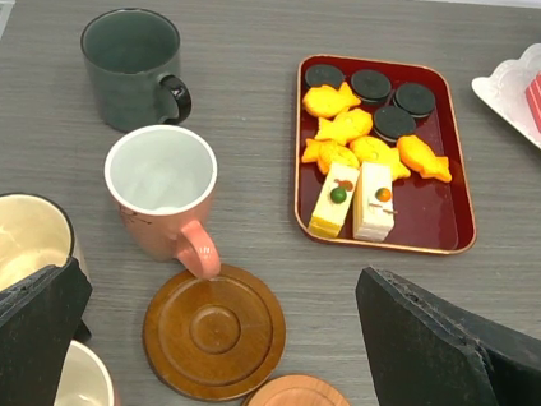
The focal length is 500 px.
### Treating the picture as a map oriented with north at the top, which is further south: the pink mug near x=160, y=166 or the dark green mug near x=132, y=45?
The pink mug

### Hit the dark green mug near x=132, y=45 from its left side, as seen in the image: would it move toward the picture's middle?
Yes

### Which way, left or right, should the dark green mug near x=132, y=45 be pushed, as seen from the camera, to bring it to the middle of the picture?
Right

